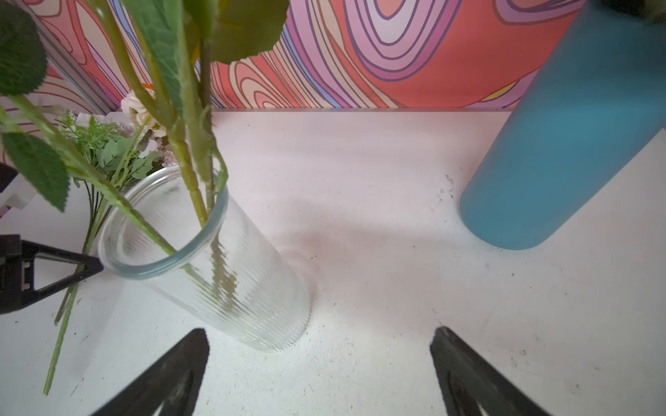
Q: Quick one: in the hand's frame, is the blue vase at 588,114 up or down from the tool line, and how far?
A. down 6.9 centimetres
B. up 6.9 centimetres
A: B. up 6.9 centimetres
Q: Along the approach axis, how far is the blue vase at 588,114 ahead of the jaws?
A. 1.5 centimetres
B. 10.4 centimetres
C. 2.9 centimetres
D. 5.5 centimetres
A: B. 10.4 centimetres
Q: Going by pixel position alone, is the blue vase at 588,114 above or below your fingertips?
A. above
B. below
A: A. above
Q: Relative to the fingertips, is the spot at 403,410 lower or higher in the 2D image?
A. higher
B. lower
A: B. lower
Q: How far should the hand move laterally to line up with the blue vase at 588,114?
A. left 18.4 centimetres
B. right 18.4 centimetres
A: B. right 18.4 centimetres
